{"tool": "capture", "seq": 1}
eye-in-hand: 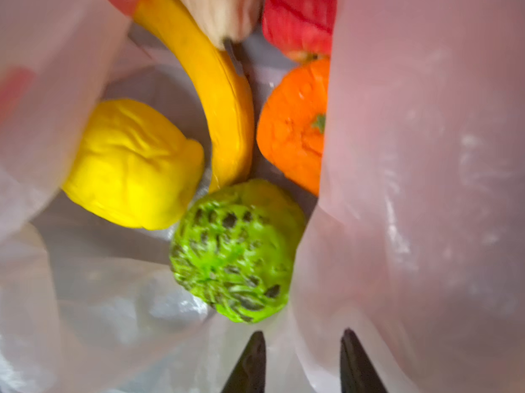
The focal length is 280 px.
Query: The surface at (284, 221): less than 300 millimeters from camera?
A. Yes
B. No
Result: A
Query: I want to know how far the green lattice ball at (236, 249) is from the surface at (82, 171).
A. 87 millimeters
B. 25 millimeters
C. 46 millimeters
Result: A
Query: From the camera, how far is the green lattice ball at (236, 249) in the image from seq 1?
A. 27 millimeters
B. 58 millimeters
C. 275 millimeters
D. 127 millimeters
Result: D
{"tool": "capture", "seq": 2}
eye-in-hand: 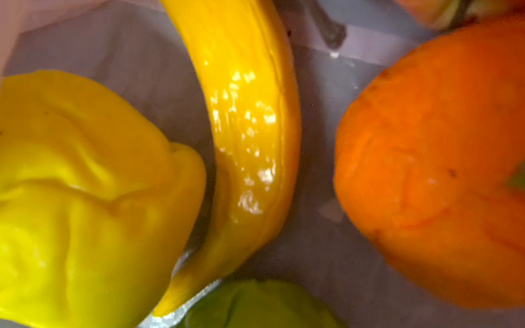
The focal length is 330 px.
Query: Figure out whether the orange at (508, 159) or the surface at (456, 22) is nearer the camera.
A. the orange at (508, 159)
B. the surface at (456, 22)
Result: A
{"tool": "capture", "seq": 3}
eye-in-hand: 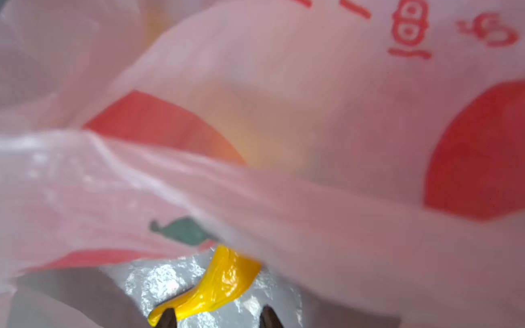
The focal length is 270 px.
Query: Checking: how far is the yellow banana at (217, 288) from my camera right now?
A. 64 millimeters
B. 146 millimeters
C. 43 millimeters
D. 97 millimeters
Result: B
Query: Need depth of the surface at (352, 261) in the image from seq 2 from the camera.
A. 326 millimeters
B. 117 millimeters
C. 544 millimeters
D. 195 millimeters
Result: B
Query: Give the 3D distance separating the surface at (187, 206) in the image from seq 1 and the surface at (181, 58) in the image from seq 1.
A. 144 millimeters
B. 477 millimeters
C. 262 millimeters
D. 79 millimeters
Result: D
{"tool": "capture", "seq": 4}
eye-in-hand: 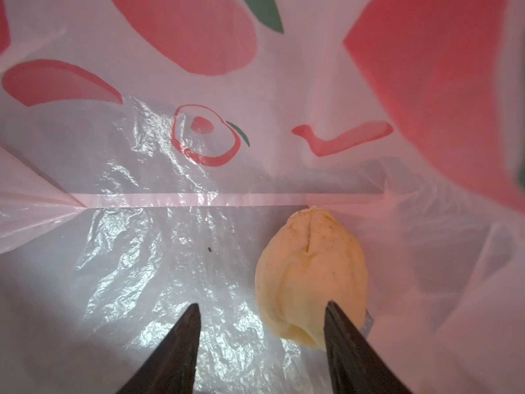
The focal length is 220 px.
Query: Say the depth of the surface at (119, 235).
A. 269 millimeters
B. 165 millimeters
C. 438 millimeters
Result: B
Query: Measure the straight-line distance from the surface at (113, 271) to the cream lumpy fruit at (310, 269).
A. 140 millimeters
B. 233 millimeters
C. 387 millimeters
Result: A
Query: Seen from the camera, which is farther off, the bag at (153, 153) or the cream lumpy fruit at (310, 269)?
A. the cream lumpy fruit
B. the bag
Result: B
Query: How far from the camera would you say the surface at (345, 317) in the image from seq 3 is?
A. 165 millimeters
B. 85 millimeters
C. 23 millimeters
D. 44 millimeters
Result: A
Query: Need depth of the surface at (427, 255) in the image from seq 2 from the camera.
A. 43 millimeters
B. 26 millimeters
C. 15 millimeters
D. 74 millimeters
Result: D
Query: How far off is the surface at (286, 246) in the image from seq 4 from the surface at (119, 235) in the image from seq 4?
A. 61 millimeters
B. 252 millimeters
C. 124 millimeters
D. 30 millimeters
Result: C
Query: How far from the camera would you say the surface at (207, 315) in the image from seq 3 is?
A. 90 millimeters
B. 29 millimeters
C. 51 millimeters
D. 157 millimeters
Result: D
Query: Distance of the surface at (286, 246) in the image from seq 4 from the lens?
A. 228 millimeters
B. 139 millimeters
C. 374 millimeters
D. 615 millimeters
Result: B
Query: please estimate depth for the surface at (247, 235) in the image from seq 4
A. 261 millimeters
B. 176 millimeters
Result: B
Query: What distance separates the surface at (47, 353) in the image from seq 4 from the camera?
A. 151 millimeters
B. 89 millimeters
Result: A
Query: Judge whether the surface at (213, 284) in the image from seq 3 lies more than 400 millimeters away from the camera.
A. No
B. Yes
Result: A
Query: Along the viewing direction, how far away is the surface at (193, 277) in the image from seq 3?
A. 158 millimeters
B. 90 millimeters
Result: A
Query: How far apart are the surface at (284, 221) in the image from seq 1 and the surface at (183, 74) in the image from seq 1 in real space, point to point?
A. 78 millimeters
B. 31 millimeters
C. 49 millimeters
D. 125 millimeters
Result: D
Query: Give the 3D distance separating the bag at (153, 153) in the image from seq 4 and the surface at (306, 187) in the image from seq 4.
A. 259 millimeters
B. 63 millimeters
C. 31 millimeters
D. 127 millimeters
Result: D
